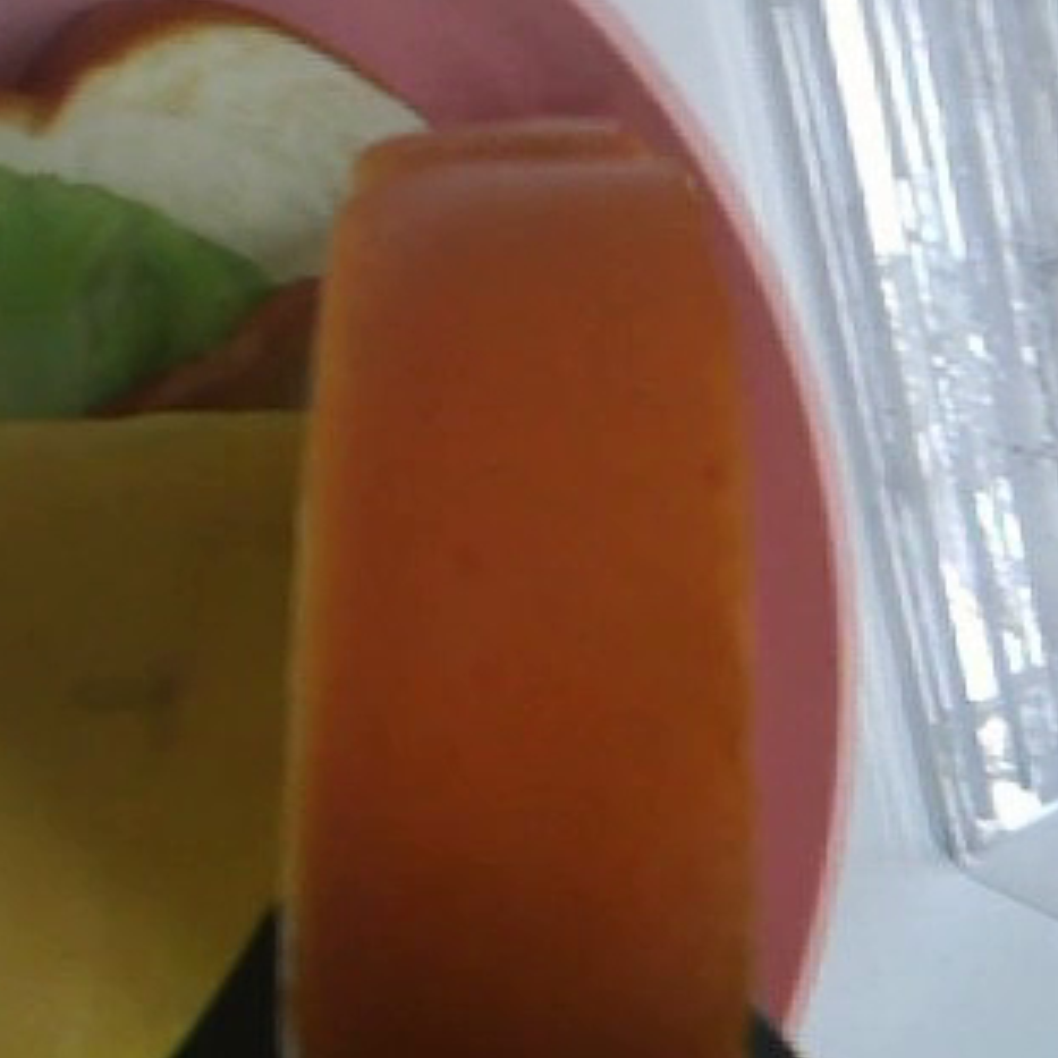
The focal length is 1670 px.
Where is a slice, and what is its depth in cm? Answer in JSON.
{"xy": [518, 753], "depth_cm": 6.8}
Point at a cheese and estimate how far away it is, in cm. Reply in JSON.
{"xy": [35, 607], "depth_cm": 15.3}
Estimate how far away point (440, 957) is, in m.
0.07
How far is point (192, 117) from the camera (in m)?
0.17
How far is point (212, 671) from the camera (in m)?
0.16
